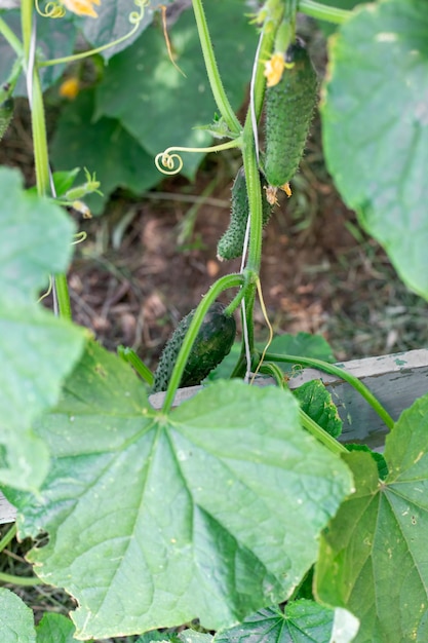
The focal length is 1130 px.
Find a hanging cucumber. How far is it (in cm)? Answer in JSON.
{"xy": [288, 116], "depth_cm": 64.9}
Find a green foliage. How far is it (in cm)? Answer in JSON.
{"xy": [178, 501], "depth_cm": 63.7}
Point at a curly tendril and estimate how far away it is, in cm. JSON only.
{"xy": [171, 158], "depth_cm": 81.8}
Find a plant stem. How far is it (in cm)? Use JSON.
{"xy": [194, 332], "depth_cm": 65.7}
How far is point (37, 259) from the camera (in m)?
0.532
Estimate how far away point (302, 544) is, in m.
0.631
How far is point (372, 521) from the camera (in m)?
0.699
